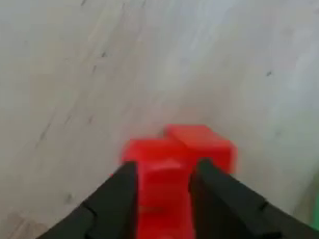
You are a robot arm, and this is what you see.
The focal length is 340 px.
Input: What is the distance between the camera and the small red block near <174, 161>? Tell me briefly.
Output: 4.6 inches.
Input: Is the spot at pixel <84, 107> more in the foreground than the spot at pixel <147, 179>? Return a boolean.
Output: False
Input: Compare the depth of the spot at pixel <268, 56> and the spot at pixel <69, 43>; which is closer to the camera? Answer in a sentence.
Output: The spot at pixel <69, 43> is in front.
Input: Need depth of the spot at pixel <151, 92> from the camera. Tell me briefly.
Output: About 5.7 inches from the camera.
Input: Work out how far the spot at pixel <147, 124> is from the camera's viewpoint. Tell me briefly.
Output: About 5.8 inches from the camera.
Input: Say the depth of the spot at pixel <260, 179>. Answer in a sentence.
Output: The camera is 6.6 inches from the spot at pixel <260, 179>.
